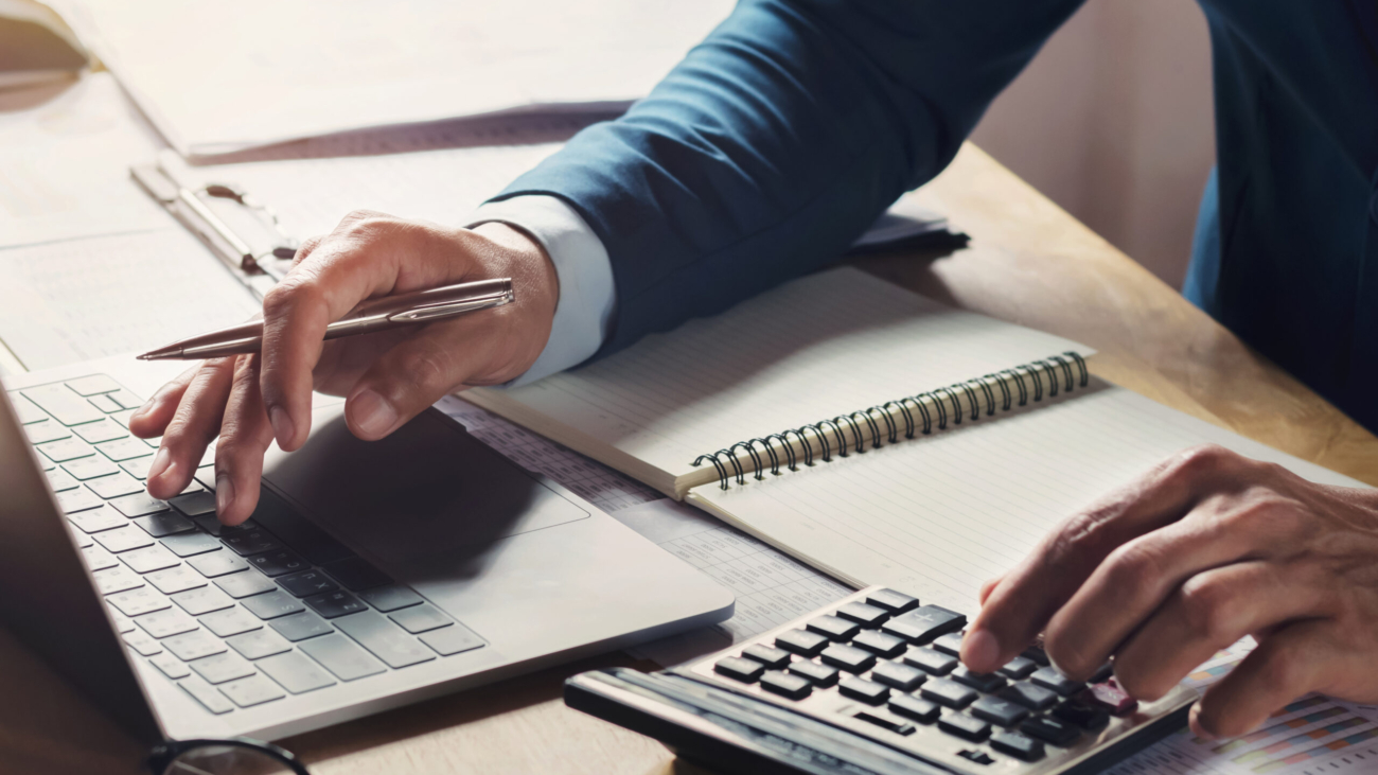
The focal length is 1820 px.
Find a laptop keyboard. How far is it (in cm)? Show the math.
Position in the image: (216, 569)
Endpoints: (10, 395), (403, 669)
Apparent size = √((403 − 10)² + (669 − 395)²) = 479 px
True size ≈ 14.5 cm
Distance from the camera = focal length × true size ÷ apparent size = 1820 × 14.5 ÷ 479 = 55.1 cm
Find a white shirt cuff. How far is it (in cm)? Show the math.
Position in the image: (572, 275)
Endpoints: (537, 195), (587, 358)
Apparent size = √((587 − 537)² + (358 − 195)²) = 170 px
True size ≈ 6.8 cm
Distance from the camera = focal length × true size ÷ apparent size = 1820 × 6.8 ÷ 170 = 72.8 cm
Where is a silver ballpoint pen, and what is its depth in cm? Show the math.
Position in the image: (354, 319)
Endpoints: (139, 357), (511, 292)
Apparent size = √((511 − 139)² + (357 − 292)²) = 378 px
True size ≈ 13.2 cm
Distance from the camera = focal length × true size ÷ apparent size = 1820 × 13.2 ÷ 378 = 63.6 cm
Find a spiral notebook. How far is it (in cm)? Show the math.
Position in the image: (866, 426)
Endpoints: (473, 392), (1355, 481)
Apparent size = √((1355 − 473)² + (481 − 392)²) = 886 px
True size ≈ 33.0 cm
Distance from the camera = focal length × true size ÷ apparent size = 1820 × 33.0 ÷ 886 = 67.8 cm
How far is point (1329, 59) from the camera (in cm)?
73.0
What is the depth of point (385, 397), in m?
0.620
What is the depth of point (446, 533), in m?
0.585
